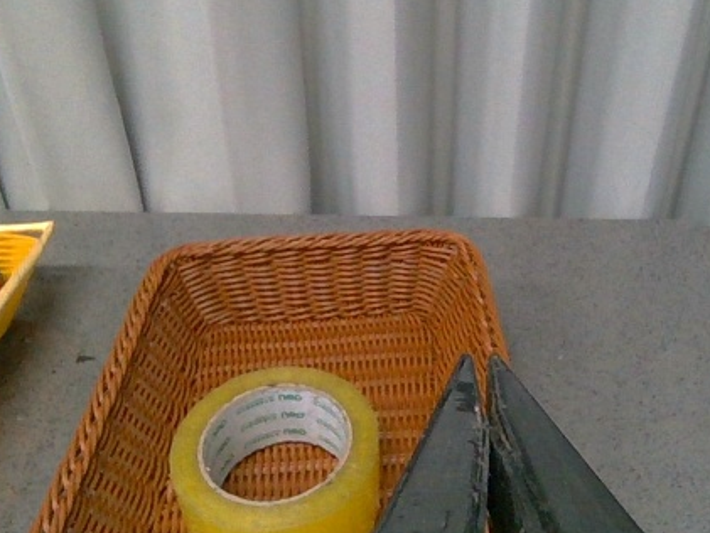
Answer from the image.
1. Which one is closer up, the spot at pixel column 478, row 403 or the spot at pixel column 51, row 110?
the spot at pixel column 478, row 403
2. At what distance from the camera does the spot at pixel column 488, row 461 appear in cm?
about 8.0 cm
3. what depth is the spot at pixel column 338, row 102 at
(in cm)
about 63.1 cm
